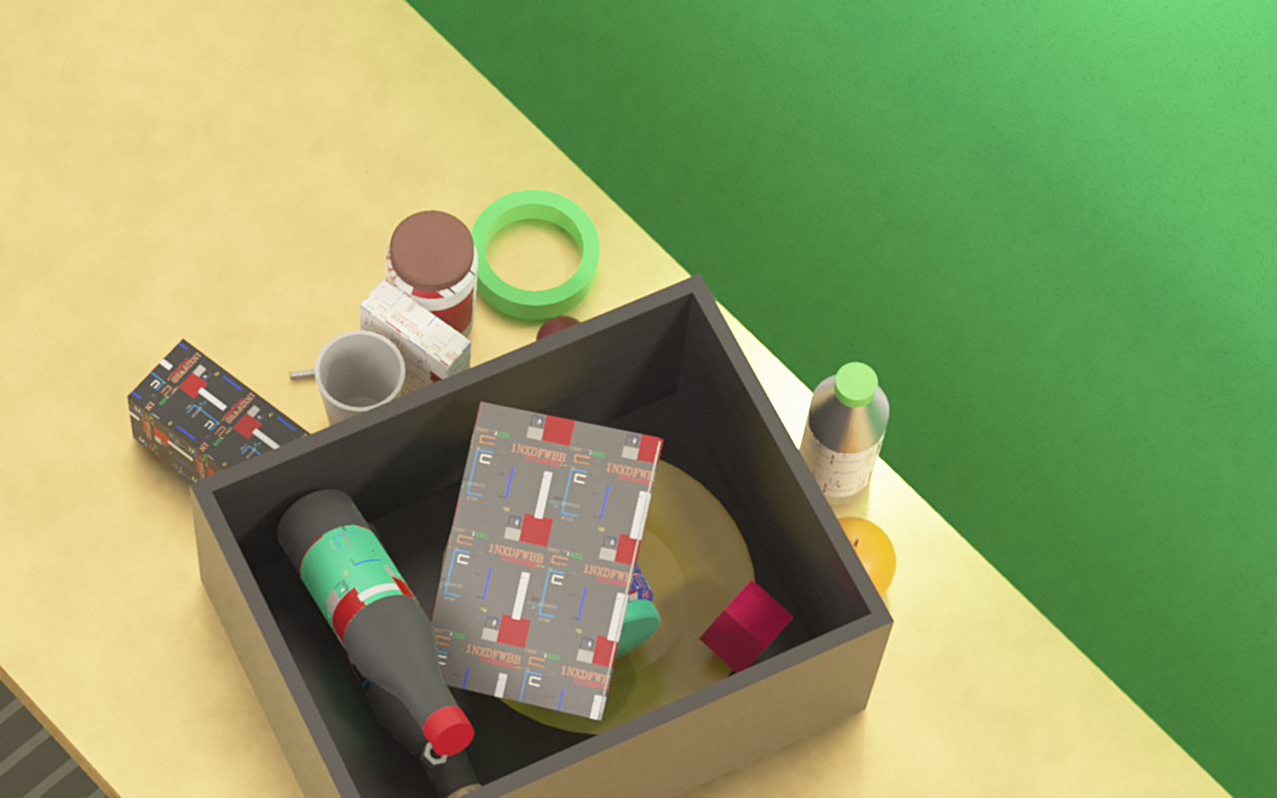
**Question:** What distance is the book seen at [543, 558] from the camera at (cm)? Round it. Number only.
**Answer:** 257

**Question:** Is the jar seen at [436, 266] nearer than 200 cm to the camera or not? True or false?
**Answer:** false

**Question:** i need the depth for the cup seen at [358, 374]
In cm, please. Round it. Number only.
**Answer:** 277

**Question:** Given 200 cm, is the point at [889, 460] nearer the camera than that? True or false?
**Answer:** false

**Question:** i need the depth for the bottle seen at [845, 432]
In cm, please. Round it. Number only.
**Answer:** 268

